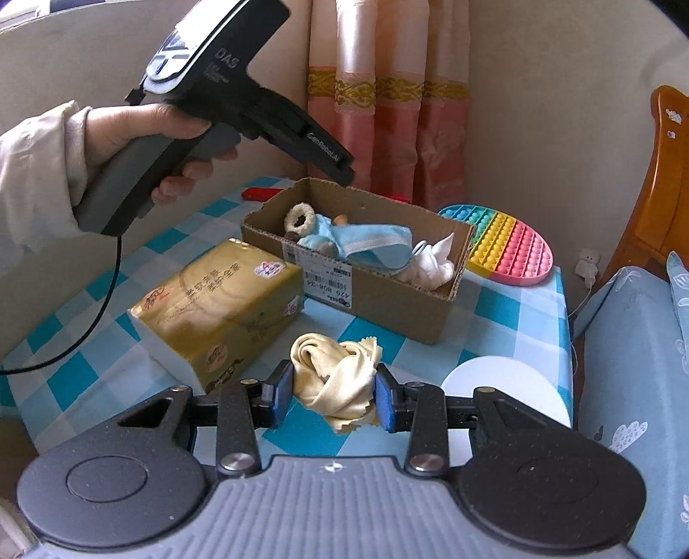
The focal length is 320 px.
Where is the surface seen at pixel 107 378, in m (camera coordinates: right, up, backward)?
(-0.215, -0.079, -0.241)

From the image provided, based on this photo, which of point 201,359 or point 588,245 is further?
point 588,245

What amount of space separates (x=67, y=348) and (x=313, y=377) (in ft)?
1.021

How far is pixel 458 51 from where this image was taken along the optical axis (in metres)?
0.643

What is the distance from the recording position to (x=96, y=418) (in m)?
0.208

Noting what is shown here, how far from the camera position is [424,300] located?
0.259 m

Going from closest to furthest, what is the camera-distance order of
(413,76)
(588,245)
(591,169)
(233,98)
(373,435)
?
(233,98) < (373,435) < (413,76) < (591,169) < (588,245)

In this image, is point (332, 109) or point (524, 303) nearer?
point (524, 303)

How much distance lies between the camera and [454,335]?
304mm

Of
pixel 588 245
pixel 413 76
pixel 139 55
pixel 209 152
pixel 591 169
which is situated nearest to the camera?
pixel 209 152

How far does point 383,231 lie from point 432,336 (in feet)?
0.352

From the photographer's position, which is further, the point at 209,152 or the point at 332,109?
the point at 332,109

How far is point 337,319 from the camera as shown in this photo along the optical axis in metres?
0.313

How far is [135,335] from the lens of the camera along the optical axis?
0.284 metres

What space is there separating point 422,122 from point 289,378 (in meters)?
0.721

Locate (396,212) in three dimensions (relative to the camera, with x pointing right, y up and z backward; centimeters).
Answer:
(7.4, 9.8, -36.6)

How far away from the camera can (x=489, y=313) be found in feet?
1.079

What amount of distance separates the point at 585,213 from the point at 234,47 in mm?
1160

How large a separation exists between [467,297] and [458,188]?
31.00 inches

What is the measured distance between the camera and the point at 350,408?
128 mm

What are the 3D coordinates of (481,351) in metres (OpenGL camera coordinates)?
(0.145, -0.056, -0.287)

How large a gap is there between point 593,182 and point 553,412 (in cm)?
103.0

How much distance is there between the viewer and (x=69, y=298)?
32.0 cm
